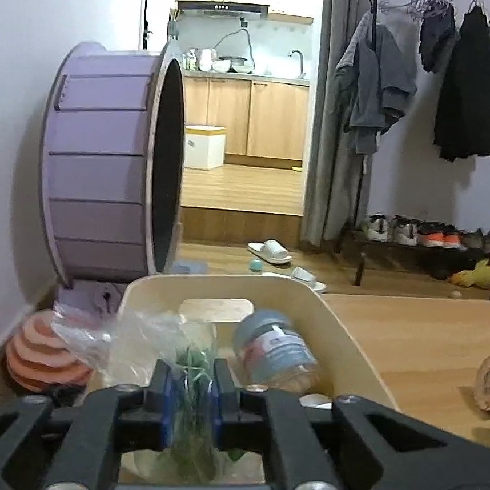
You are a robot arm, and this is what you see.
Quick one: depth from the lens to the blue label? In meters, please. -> 0.277 metres
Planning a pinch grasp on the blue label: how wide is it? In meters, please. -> 0.044 metres
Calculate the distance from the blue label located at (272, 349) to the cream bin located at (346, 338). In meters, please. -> 0.053 metres
